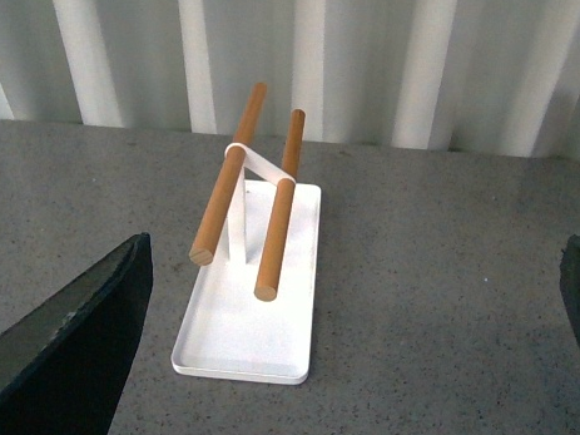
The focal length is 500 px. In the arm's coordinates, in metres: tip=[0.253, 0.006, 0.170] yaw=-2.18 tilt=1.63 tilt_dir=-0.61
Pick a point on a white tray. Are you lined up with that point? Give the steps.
White tray: pixel (236, 336)
Going straight down, the gripper lands: below the picture
Error right in the picture: about -0.060 m
Error up in the picture: about 0.220 m
Picture right, in the arm's axes = (cos(yaw), sin(yaw)) = (cos(-2.18), sin(-2.18)) = (-0.572, -0.820)
Picture up, in the arm's axes = (-sin(yaw), cos(yaw)) = (0.820, -0.572)
Move = error right * picture right + error up * picture up = -0.060 * (-0.572, -0.820) + 0.220 * (0.820, -0.572) = (0.215, -0.077) m
New position = tip + move = (0.253, 0.006) + (0.215, -0.077) = (0.468, -0.071) m
Distance to move = sqrt(0.215^2 + (-0.077)^2) = 0.228 m
Lined up (within 0.02 m)? 0.228 >= 0.02, so no
